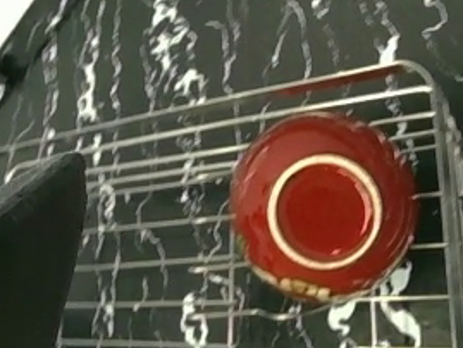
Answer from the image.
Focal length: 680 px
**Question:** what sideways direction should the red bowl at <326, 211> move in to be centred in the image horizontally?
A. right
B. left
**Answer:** B.

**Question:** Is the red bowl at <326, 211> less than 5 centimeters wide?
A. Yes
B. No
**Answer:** B.

